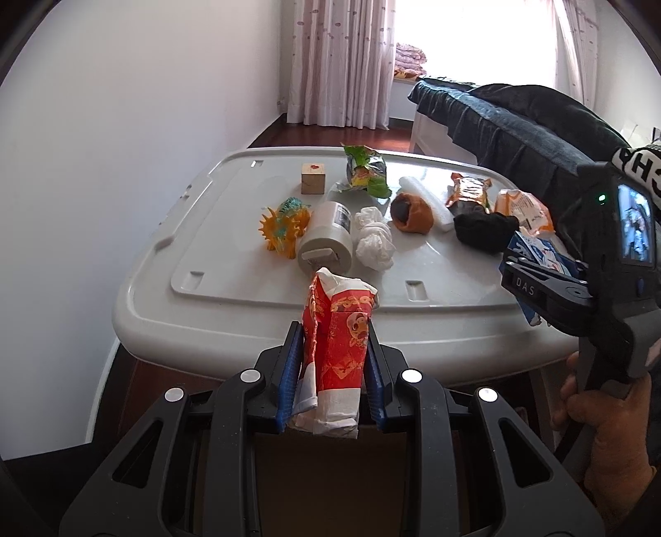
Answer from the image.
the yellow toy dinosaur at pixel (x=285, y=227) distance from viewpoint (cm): 23.9
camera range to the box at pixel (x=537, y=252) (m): 0.171
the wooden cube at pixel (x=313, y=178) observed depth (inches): 13.4
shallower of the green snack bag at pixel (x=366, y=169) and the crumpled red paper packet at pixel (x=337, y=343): crumpled red paper packet
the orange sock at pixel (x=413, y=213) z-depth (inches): 11.2
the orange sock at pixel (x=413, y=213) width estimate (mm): 56
